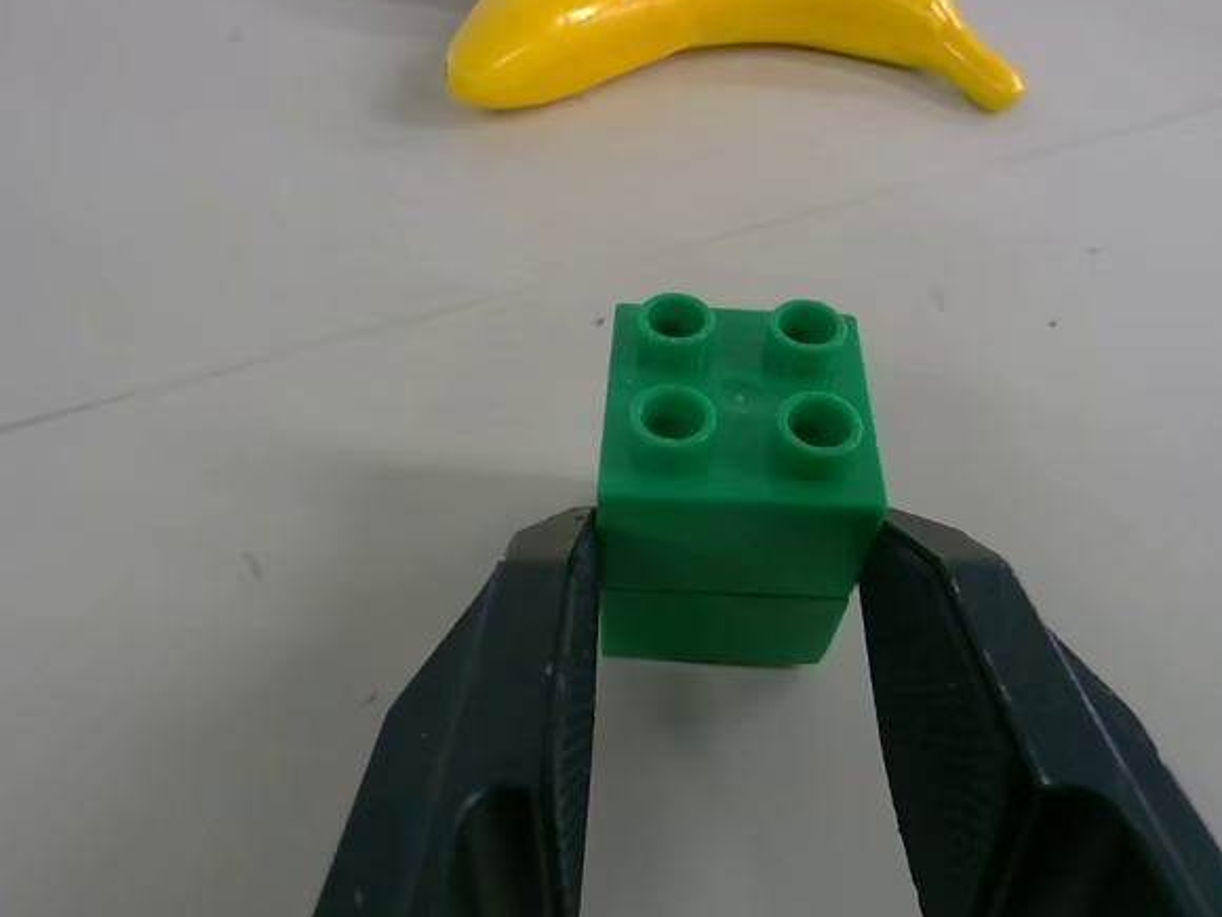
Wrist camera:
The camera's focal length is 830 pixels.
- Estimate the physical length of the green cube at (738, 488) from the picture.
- About 4.5 centimetres
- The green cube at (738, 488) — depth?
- About 9.0 centimetres
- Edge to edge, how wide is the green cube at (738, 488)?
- About 3.1 centimetres
